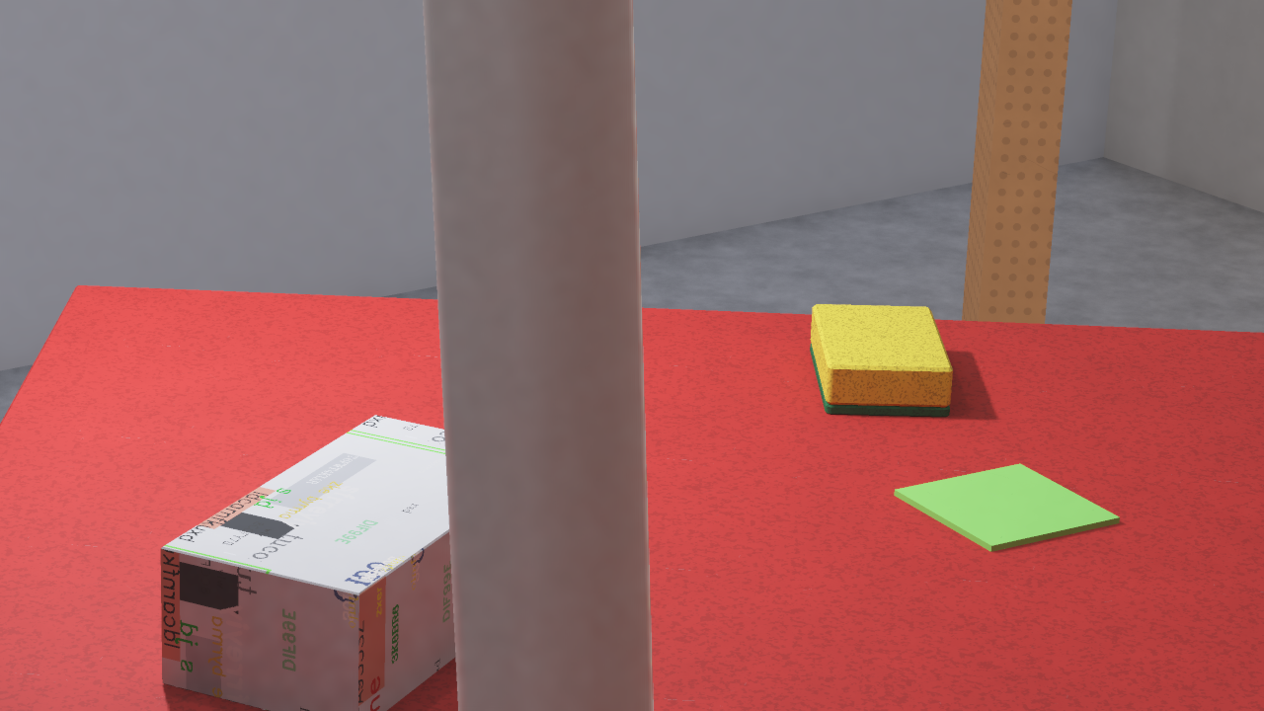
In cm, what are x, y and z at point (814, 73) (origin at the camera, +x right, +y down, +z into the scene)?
(28.7, -44.4, 507.5)

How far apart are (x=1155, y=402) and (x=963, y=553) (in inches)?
11.00

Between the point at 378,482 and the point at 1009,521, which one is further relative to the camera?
the point at 1009,521

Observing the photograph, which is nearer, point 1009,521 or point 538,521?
point 538,521

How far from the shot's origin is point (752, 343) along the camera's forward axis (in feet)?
6.608

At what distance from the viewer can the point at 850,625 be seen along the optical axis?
1.619 meters

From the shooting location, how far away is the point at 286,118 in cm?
450.3

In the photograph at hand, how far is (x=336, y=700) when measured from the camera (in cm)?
148.4

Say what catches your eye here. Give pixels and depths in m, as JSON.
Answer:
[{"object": "sponge", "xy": [880, 360], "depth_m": 1.900}, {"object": "box", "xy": [319, 580], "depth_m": 1.473}]

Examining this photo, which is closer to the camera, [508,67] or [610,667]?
[508,67]

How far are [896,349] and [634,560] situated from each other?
3.122ft

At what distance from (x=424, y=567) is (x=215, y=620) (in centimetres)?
10.0

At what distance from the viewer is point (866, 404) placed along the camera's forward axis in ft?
6.230

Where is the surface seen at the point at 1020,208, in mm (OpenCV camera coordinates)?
(467, -176, 3874)

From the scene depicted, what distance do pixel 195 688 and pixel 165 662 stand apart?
19 mm

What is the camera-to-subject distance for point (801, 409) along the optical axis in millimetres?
1907

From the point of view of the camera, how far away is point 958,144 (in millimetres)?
5315

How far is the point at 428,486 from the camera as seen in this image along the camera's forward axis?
5.199ft
